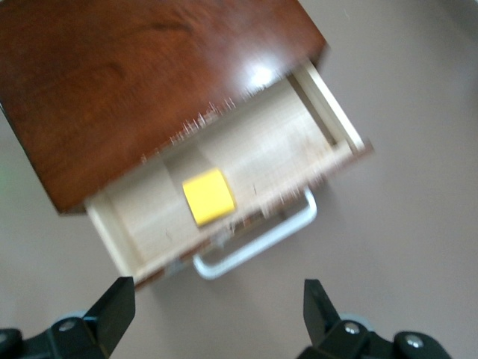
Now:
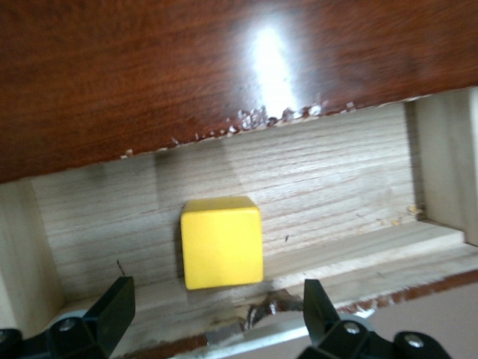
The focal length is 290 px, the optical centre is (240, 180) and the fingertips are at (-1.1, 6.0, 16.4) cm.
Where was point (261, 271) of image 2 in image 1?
[231, 202]
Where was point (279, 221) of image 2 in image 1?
[247, 181]
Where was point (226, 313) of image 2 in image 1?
[219, 228]
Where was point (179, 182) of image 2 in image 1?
[184, 179]
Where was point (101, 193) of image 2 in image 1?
[146, 197]
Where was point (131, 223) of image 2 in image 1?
[167, 209]
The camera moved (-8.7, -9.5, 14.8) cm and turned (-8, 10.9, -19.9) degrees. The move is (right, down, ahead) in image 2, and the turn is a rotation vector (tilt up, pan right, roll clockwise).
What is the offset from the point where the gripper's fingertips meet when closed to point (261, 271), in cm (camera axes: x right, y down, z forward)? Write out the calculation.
Same point in image 1: (231, 202)
Lens distortion: small
Without the rotation = (231, 202) rotated by (8, -10.9, 19.9) degrees = (176, 148)
Parallax in y = 148 - 271 = -123 px
Pixels from centre = 148 - 180 = -32 px
Depth = (focal length * move down - pixels from centre * move ahead) / parallax = (290 * (-9.5) - (-32) * 14.8) / (-123) = (-2755 - (-473.6)) / (-123) = -2281.4 / (-123) = 18.5 cm
Right of the camera = (x - centre x) * depth / focal length = (261 - 240) * 18.5 / 290 = 1.3 cm
Down from the camera = (y - centre y) * depth / focal length = (271 - 180) * 18.5 / 290 = 5.8 cm
Offset = (right, down, depth) - fingertips = (1.3, 5.8, 18.5) - (-1.1, 6.0, 16.4) = (2.4, -0.2, 2.1) cm
Is that point where the fingertips would close? no
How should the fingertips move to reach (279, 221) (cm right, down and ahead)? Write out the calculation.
Same point in image 1: (247, 181)
Lens distortion: small
Without the rotation = (247, 181) rotated by (8, -10.9, 19.9) degrees = (199, 133)
Parallax in y = 133 - 221 = -88 px
Pixels from centre = 133 - 180 = -47 px
Depth = (focal length * move down - pixels from centre * move ahead) / parallax = (290 * (-9.5) - (-47) * 14.8) / (-88) = (-2755 - (-695.6)) / (-88) = -2059.4 / (-88) = 23.4 cm
Right of the camera = (x - centre x) * depth / focal length = (279 - 240) * 23.4 / 290 = 3.1 cm
Down from the camera = (y - centre y) * depth / focal length = (221 - 180) * 23.4 / 290 = 3.3 cm
Offset = (right, down, depth) - fingertips = (3.1, 3.3, 23.4) - (-1.1, 6.0, 16.4) = (4.2, -2.7, 7.0) cm
Is that point where the fingertips would close? no
